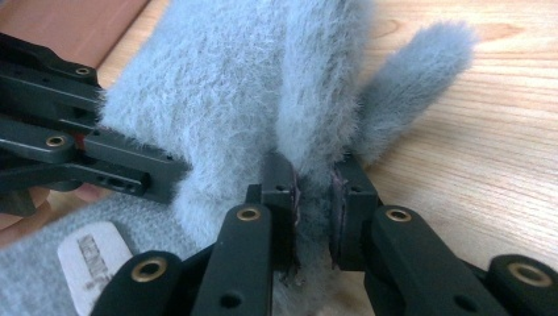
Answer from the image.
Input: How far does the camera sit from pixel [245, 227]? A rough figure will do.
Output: ~6cm
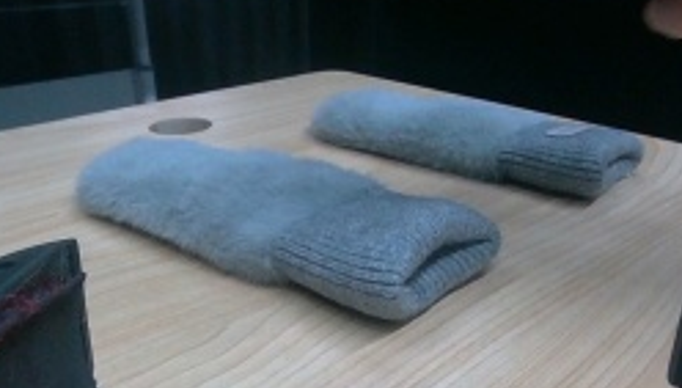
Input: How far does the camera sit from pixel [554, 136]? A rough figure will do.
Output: ~36cm
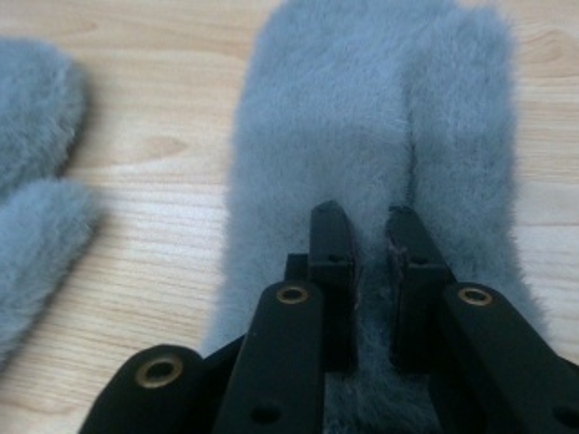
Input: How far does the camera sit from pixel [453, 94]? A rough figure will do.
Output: ~11cm
